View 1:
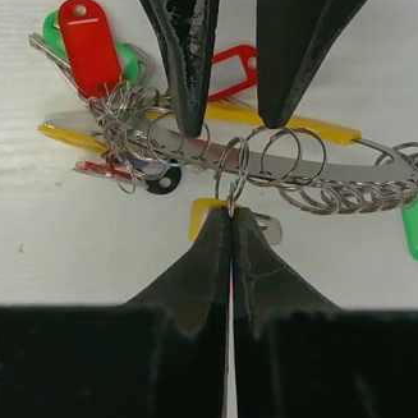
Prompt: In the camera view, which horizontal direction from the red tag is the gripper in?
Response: right

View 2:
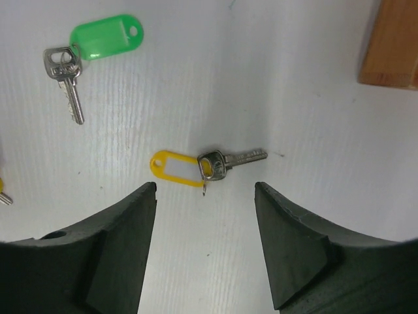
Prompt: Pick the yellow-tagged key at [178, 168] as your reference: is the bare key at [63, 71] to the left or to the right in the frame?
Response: left

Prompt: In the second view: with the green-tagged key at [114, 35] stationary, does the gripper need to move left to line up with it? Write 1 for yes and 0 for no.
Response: 1

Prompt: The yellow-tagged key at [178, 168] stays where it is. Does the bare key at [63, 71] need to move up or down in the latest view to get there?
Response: down

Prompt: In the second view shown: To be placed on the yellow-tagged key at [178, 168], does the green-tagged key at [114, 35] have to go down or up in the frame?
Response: down

